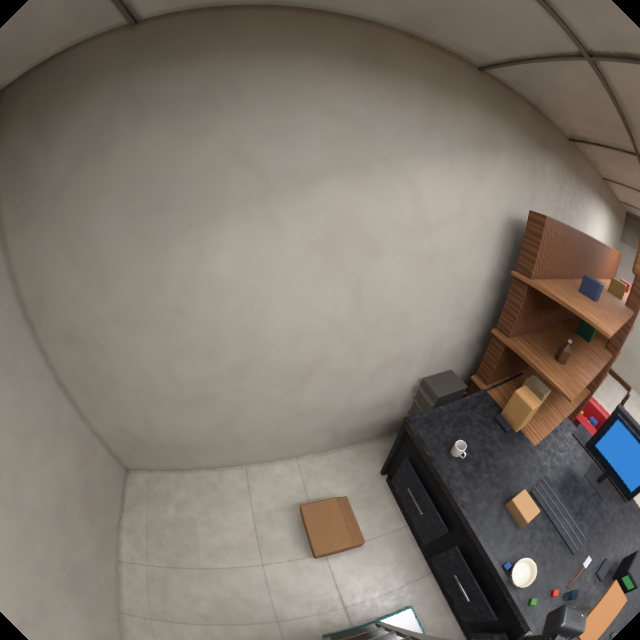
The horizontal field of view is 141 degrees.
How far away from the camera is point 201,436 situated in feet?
5.916

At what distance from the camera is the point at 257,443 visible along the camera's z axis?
201.3 centimetres

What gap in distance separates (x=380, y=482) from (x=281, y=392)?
131.1 cm

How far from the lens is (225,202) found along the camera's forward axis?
1.069 m

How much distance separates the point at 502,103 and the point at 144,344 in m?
2.851

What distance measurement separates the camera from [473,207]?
4.671ft

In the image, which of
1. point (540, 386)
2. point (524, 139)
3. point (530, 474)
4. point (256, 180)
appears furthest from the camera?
point (540, 386)

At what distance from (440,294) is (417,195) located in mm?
739

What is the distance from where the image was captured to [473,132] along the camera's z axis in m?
1.142

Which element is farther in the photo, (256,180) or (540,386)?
(540,386)

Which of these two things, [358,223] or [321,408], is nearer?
[358,223]

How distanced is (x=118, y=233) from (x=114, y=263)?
16.1 cm

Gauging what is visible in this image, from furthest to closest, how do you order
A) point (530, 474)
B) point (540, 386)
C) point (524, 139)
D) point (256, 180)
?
point (540, 386), point (524, 139), point (530, 474), point (256, 180)

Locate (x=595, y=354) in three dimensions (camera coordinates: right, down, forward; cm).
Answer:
(256.3, 32.1, 143.3)

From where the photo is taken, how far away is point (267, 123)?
92.7 centimetres

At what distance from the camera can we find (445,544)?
117.3cm

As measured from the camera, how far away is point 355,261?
4.633 ft

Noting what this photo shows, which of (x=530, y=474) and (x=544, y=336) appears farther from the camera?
(x=544, y=336)

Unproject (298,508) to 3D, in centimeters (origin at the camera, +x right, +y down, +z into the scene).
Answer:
(-18.2, 159.7, 180.6)

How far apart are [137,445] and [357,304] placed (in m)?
2.163

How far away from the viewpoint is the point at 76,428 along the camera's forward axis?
126.6 cm

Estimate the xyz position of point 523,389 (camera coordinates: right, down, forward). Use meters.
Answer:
(1.503, 0.513, 1.469)

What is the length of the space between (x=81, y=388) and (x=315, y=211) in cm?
199.1
